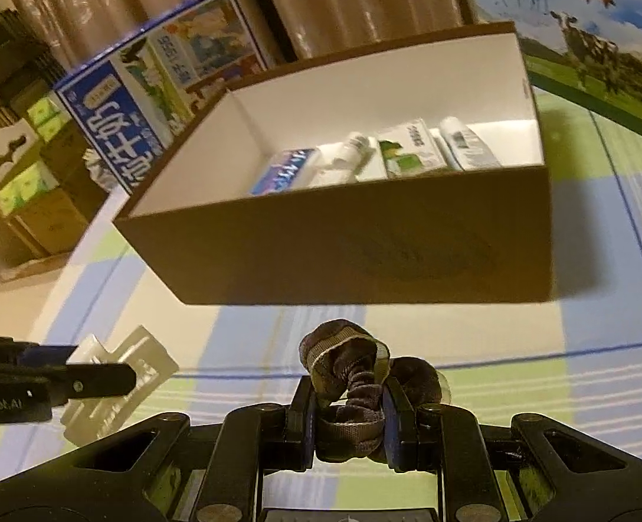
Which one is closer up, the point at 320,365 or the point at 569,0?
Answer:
the point at 320,365
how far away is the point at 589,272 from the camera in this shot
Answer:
28 cm
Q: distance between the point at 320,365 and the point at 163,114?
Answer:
56 cm
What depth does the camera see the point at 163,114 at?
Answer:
58 cm
